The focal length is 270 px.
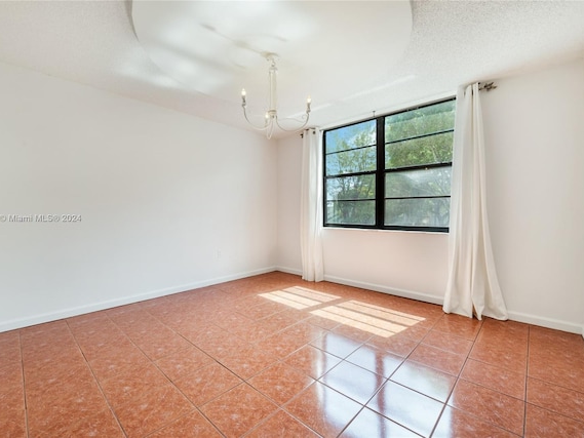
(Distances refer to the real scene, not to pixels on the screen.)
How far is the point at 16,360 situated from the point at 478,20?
4.44 m

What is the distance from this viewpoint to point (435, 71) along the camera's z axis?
280cm

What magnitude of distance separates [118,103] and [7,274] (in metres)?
2.21

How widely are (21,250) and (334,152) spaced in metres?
4.23

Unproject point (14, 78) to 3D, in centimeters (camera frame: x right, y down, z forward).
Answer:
(-277, -140, 251)

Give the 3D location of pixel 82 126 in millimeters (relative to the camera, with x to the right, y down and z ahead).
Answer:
(-2415, -1063, 2936)

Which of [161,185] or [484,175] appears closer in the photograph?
[484,175]

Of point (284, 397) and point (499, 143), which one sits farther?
point (499, 143)

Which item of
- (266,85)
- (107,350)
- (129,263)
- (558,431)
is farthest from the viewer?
(129,263)

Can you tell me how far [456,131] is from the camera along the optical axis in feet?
10.4

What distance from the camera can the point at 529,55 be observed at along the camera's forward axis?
2559 mm

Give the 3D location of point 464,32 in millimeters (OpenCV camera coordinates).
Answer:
(1370, -1496, 2214)

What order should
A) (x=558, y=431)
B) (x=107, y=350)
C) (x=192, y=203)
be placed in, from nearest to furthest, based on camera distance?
(x=558, y=431), (x=107, y=350), (x=192, y=203)

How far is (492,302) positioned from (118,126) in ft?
15.7

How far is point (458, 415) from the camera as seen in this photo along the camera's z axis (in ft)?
5.20

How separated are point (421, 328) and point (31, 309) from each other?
398cm

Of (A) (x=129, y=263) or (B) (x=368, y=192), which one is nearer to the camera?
(A) (x=129, y=263)

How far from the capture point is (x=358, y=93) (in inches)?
129

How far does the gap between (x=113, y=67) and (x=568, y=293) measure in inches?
196

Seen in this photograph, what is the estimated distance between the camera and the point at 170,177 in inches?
146

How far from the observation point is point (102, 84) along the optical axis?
2.92m

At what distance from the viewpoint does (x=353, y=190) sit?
4.29 meters

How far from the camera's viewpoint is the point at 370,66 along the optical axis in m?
2.37
